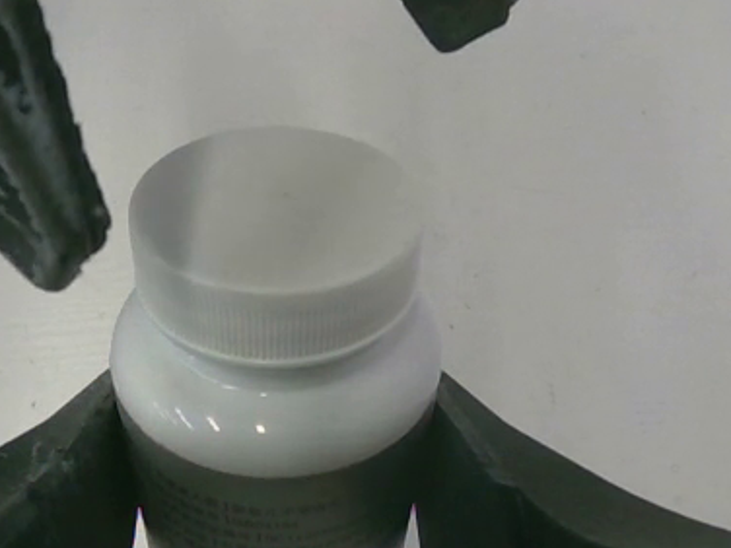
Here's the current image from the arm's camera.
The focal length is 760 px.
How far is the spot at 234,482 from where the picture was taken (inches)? 4.0
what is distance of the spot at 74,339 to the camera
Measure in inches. 13.1
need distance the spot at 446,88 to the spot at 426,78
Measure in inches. 0.4
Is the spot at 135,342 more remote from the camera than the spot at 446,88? nope
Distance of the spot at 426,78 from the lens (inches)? 15.0
